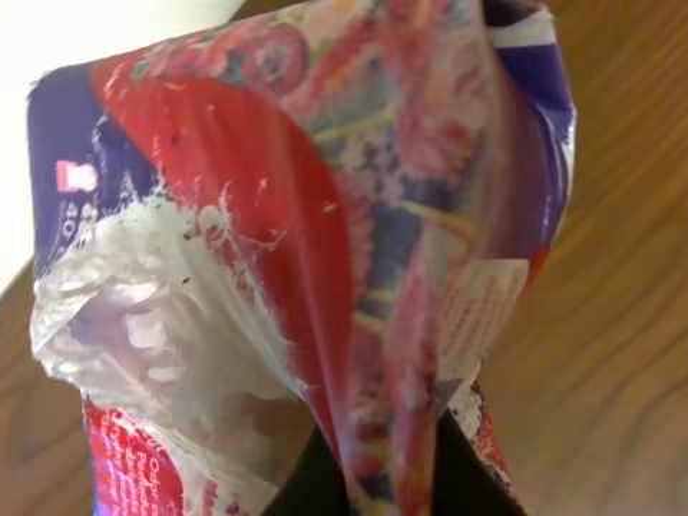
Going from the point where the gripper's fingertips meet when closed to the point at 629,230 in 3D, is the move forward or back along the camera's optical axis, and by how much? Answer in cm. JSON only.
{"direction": "forward", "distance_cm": 10.3}

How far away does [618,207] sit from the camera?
0.200 metres

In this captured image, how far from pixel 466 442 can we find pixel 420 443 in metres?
0.011

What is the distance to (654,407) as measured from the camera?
0.186 m

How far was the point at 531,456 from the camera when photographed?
0.661 ft

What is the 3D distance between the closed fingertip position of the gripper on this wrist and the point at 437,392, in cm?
3.6

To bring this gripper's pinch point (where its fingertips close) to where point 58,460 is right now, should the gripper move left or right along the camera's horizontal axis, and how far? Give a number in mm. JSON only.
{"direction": "left", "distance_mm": 181}

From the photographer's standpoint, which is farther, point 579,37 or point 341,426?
point 579,37

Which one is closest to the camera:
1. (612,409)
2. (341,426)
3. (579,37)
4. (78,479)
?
(341,426)

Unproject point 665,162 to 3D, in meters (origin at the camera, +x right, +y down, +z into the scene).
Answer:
(0.142, -0.042, 0.195)

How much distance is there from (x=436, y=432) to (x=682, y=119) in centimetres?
20.4

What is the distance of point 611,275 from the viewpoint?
198mm

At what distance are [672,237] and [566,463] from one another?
109 mm

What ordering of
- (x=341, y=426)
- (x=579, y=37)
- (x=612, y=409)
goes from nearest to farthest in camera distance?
1. (x=341, y=426)
2. (x=612, y=409)
3. (x=579, y=37)

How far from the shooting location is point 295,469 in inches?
2.56

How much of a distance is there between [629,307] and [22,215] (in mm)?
333

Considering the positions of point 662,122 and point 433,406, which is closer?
point 433,406

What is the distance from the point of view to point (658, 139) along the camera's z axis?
0.645ft

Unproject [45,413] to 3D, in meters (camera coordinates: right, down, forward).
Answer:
(-0.188, 0.098, 0.304)

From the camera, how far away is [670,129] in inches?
7.69

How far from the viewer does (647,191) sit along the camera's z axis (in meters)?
0.196

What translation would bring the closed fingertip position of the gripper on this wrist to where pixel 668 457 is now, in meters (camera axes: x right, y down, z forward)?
(0.128, 0.048, 0.088)

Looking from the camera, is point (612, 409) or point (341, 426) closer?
point (341, 426)

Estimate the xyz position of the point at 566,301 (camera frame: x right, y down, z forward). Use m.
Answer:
(0.101, 0.020, 0.203)

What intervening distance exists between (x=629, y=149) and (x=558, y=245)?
0.175ft

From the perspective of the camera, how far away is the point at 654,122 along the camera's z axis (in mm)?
198

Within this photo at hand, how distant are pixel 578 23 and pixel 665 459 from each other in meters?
0.200
